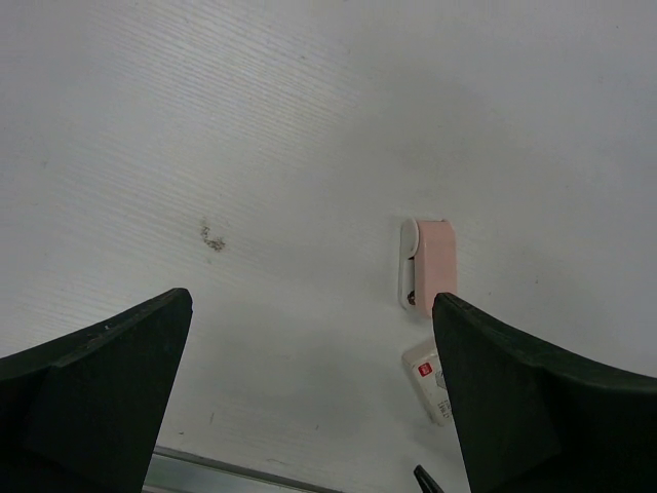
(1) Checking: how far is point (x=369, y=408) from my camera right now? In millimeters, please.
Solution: Approximately 284 millimeters.
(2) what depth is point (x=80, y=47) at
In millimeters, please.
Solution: Approximately 229 millimeters.
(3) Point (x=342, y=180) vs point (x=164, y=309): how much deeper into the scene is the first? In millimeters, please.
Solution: Approximately 137 millimeters.
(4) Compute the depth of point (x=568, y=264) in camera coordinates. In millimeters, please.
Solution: Approximately 302 millimeters.
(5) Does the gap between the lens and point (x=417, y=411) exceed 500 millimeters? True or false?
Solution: False.
